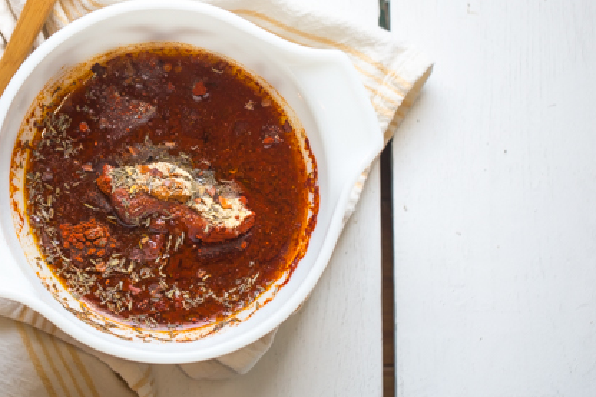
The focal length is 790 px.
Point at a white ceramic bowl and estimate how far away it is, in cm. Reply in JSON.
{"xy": [232, 39], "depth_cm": 37.9}
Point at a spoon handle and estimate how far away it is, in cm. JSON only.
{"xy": [23, 36], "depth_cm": 39.0}
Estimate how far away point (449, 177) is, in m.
0.439
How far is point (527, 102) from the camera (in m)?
0.445
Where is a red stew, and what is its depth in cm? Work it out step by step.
Pixel: (168, 188)
Endpoints: (36, 125), (303, 248)
Apparent span = sqrt((303 - 36)^2 + (248 - 125)^2) = 294 px
Actual span: about 14.4 cm
Depth = focal length * actual span / apparent span = 790 * 14.4 / 294 = 38.7 cm
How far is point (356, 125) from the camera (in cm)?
36.7
